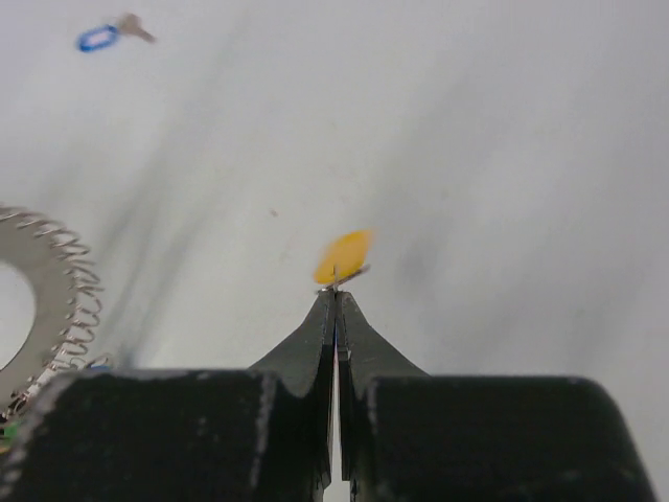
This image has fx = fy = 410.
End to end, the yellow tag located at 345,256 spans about 5 cm.
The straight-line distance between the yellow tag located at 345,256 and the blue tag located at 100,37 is 37 cm.
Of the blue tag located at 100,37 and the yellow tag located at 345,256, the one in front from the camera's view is the yellow tag.
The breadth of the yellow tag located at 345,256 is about 3 cm.
